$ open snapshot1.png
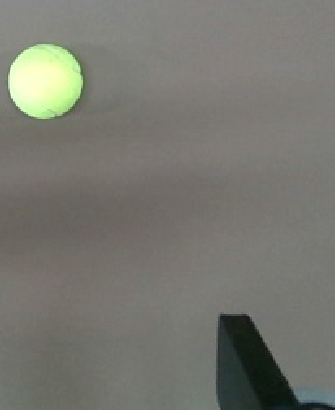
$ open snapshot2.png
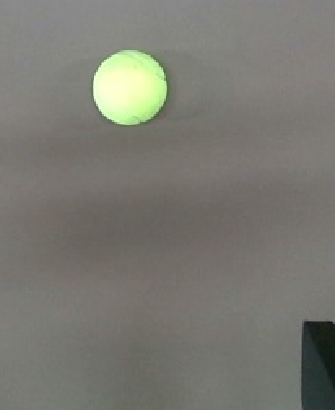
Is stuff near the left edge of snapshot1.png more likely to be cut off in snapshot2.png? No.
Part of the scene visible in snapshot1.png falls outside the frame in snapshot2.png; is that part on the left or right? Right.
